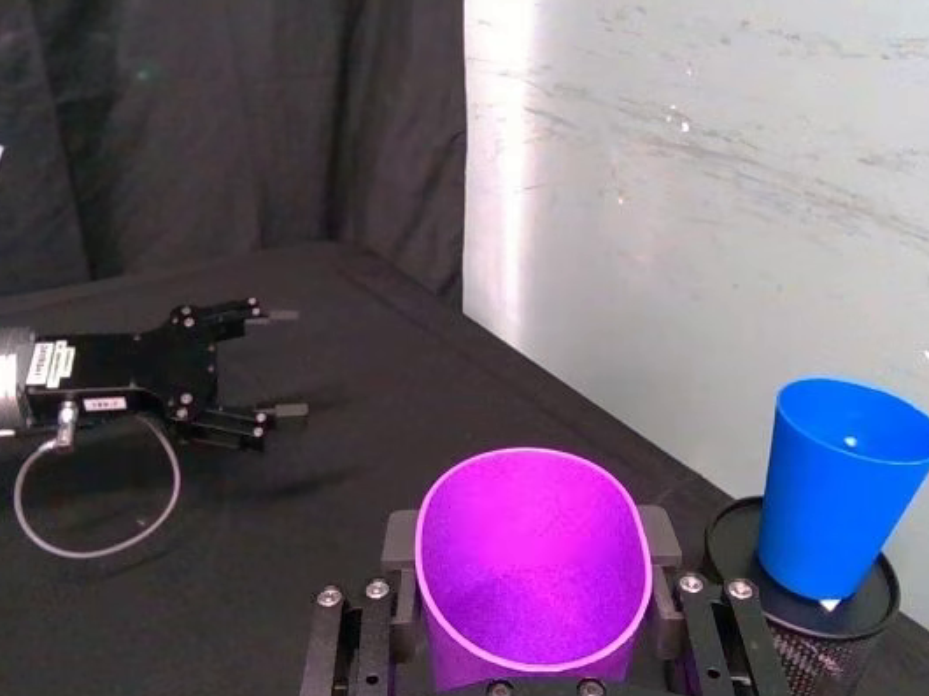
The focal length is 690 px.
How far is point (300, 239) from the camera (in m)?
0.91
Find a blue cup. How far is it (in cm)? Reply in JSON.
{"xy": [847, 521], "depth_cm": 27.0}
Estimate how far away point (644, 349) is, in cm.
93.0
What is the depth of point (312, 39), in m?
0.81
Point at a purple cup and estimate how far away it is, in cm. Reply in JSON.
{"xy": [531, 539], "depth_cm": 17.0}
